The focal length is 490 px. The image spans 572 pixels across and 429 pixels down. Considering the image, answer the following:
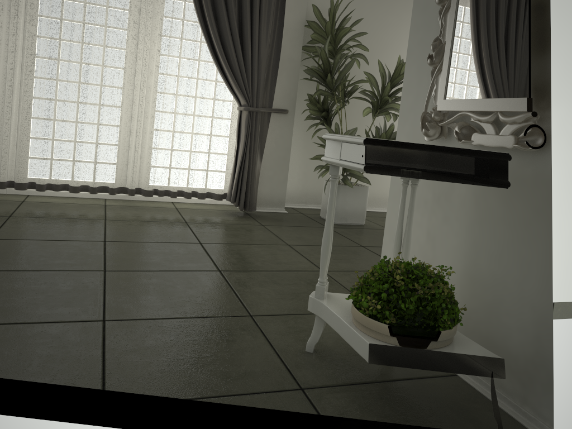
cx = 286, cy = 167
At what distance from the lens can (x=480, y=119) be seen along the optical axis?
5.59 ft

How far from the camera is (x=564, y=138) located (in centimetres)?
265

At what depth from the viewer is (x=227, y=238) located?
11.2 ft

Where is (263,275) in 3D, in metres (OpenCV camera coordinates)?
(-0.12, 0.58, 2.68)

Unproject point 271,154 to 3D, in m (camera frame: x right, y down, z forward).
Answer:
(-0.14, -0.13, 4.63)

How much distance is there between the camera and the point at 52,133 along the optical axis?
392cm

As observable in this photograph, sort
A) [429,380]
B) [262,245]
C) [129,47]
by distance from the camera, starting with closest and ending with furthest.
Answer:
[429,380], [262,245], [129,47]

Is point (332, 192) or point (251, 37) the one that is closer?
point (332, 192)

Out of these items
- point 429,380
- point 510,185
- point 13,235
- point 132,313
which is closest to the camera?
point 510,185

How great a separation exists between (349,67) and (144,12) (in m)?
1.80

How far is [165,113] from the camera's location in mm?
4252

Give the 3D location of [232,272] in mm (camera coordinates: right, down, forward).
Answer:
(-289, 565, 2670)

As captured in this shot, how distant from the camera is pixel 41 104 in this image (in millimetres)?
3917

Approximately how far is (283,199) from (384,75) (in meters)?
1.49

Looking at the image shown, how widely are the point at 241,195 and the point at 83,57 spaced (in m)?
1.67

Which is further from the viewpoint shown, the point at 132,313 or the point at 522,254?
the point at 132,313

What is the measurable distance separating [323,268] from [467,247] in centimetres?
53

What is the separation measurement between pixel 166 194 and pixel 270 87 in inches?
51.4

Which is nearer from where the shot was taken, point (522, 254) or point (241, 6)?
point (522, 254)

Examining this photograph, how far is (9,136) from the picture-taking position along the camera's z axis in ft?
12.5

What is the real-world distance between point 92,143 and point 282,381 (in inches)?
121

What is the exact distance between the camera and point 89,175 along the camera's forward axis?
13.4 feet

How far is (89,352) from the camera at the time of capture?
1.63 metres
